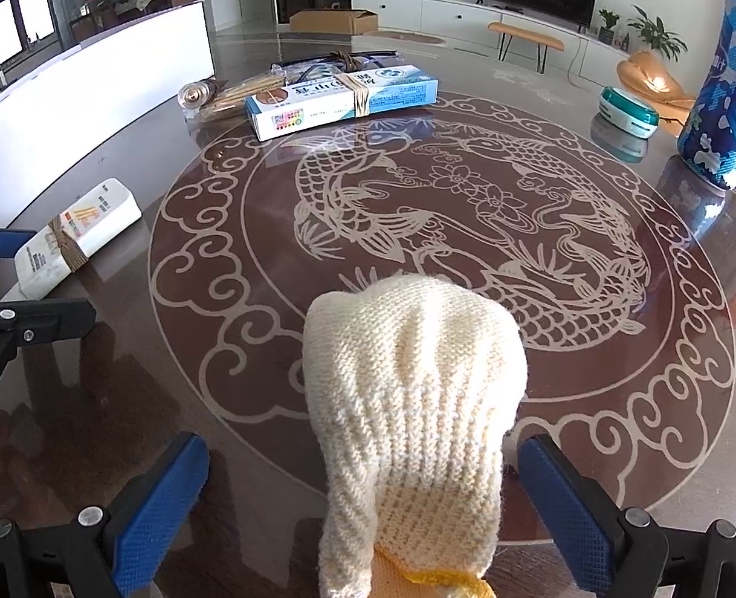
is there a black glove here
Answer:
no
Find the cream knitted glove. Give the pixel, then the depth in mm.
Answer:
409,416, 86 mm
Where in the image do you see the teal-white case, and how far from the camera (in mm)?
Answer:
629,111, 281 mm
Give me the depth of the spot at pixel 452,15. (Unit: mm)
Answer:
roughly 2084 mm
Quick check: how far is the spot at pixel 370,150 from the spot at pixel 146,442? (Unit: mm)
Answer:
roughly 204 mm
